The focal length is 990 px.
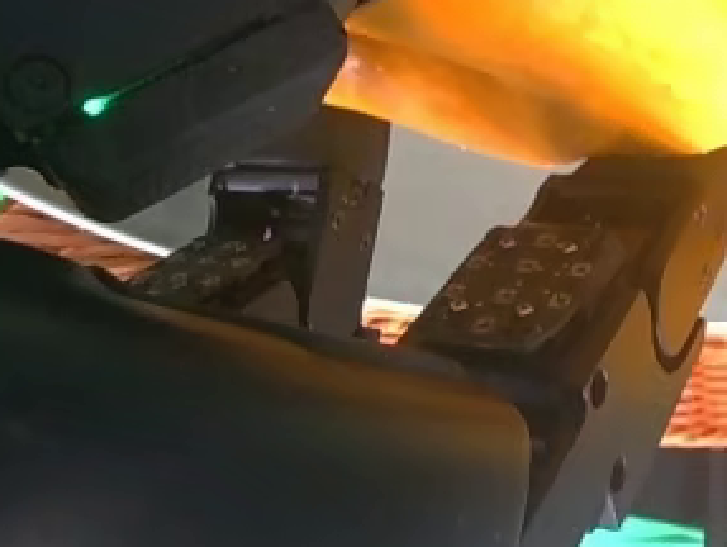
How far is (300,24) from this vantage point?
7.9cm

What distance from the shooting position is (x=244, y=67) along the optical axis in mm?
78

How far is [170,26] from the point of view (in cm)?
7.4

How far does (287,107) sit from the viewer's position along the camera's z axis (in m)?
0.082

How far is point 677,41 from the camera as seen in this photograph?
9.8 centimetres

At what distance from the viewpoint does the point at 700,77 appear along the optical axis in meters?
0.100

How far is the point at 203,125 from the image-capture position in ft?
0.253

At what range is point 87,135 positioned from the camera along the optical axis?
2.91 inches

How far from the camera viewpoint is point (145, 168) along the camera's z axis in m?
0.076
